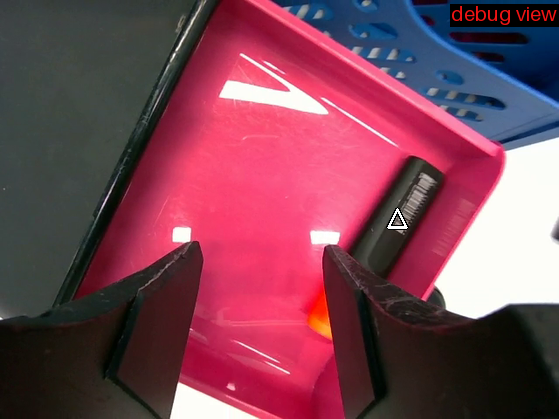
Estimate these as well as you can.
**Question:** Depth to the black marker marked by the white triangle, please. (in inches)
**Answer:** 6.9

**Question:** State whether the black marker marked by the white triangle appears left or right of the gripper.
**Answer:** right

